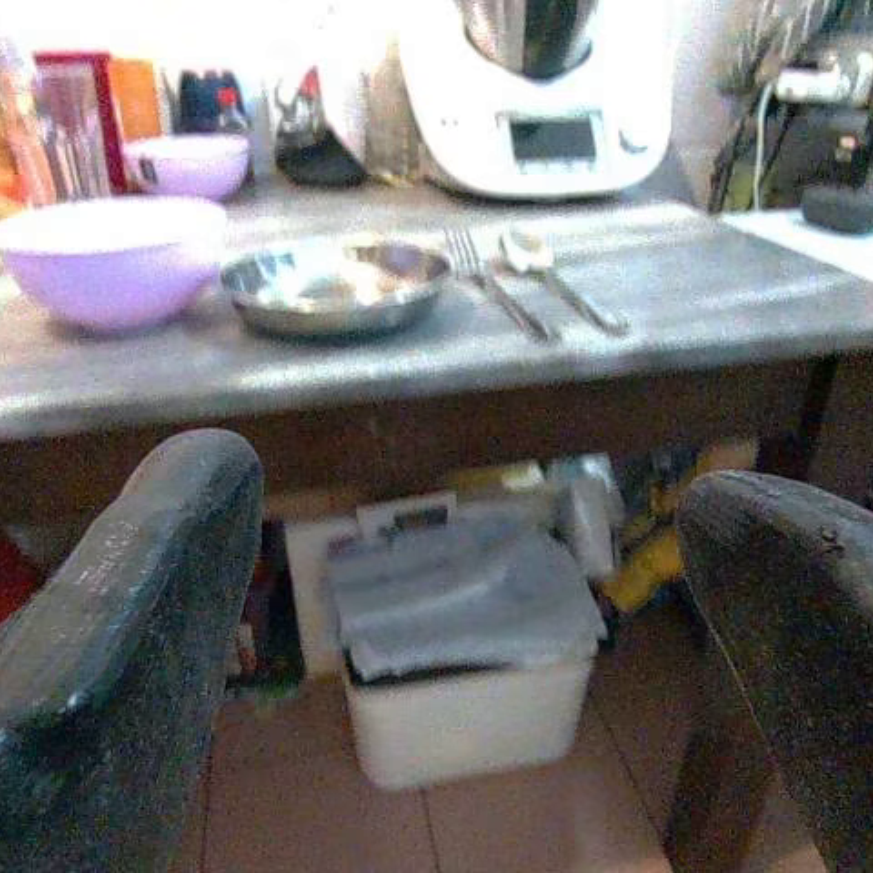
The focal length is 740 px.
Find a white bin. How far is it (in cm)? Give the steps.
Position in the image: (466, 692)
Endpoints: (355, 737), (579, 714)
Apparent size = √((579 − 355)² + (737 − 714)²) = 225 px
True size ≈ 29.6 cm
Distance from the camera = focal length × true size ÷ apparent size = 740 × 29.6 ÷ 225 = 97.4 cm
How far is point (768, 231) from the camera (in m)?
0.716
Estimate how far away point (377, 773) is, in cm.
97.8
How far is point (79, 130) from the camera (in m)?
0.629
